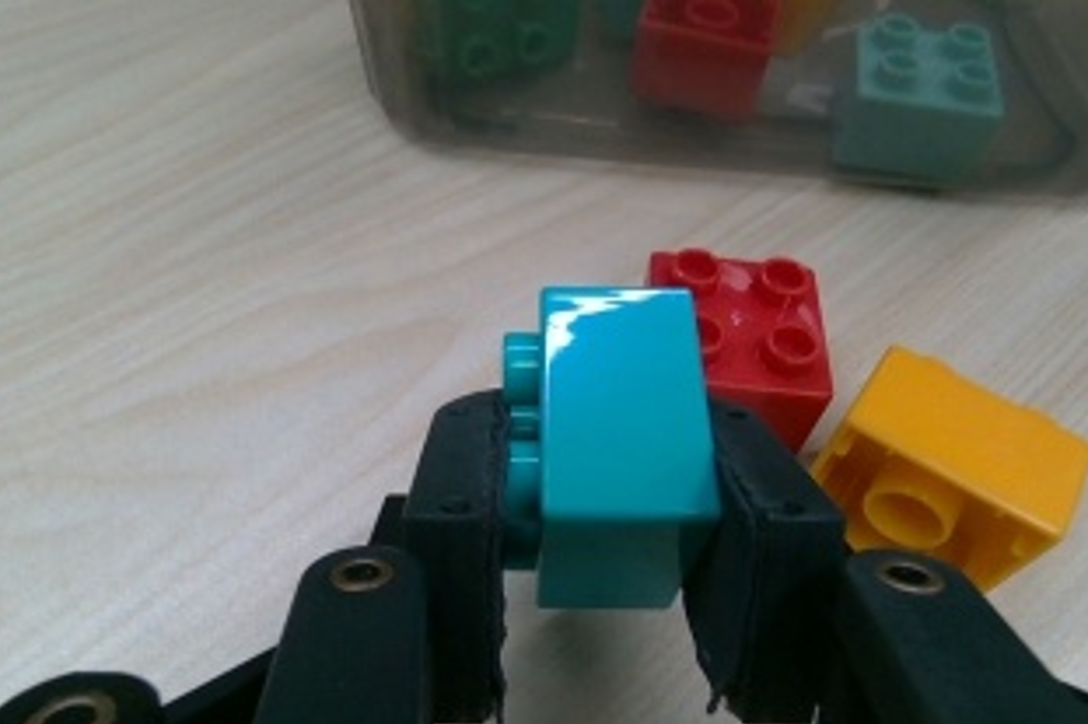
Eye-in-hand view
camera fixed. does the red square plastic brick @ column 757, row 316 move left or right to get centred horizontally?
Left.

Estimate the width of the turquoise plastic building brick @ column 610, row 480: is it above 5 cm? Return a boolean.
False

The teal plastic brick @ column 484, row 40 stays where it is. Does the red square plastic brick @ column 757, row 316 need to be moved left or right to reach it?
Left.

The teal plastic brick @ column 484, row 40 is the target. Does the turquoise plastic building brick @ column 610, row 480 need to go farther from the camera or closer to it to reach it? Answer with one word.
Farther.

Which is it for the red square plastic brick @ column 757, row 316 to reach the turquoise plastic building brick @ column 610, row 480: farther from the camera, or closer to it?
Closer.

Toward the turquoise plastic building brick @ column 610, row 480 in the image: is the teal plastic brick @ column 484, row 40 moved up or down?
Down.

